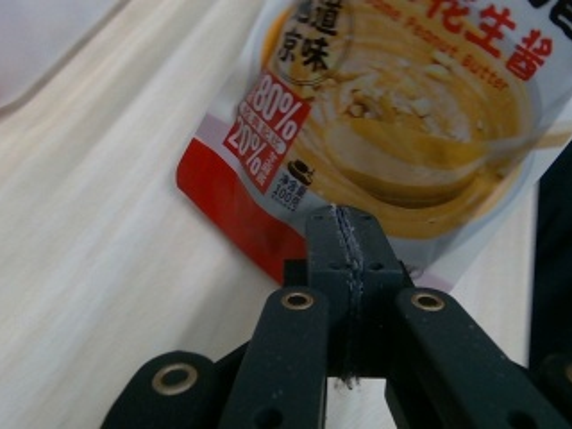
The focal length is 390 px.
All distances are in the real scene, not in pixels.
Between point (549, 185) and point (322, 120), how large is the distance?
229 millimetres

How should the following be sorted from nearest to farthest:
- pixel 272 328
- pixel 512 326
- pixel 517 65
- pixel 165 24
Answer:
pixel 272 328, pixel 517 65, pixel 512 326, pixel 165 24

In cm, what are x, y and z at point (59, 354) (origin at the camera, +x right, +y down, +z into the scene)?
(-6.4, 4.0, 11.2)

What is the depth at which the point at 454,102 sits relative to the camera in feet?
0.33

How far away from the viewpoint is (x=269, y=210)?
0.380ft

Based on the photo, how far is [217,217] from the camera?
0.13 meters

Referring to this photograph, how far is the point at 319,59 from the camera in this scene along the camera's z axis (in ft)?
0.36

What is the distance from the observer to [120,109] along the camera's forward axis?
150mm

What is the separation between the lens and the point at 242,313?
12.5cm

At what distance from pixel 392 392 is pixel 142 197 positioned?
10.2 cm

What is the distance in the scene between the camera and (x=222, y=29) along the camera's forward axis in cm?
17.7

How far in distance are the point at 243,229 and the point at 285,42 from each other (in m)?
0.06

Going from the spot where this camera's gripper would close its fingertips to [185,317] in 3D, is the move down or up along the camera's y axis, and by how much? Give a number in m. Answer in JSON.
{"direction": "down", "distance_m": 0.024}

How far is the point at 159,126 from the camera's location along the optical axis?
0.15 meters

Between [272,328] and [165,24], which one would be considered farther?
[165,24]

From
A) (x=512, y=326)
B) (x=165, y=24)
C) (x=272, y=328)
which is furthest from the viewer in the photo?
(x=165, y=24)

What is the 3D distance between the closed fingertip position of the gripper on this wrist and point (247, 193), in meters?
0.04

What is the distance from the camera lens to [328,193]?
0.334 feet

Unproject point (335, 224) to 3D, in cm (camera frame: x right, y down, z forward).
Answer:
(1.2, 0.2, 9.0)

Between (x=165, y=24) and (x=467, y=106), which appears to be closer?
(x=467, y=106)

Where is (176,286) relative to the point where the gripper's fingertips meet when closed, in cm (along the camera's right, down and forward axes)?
(-5.0, 1.5, 1.2)

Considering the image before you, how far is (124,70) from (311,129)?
0.09 metres

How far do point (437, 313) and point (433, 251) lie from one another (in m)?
0.04

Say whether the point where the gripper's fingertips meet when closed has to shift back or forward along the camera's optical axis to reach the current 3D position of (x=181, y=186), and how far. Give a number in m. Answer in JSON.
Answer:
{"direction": "forward", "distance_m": 0.026}

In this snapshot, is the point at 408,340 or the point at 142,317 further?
the point at 142,317

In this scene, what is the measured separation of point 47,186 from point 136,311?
0.05 m

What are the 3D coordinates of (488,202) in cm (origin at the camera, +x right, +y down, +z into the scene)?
(5.7, -0.3, 10.5)
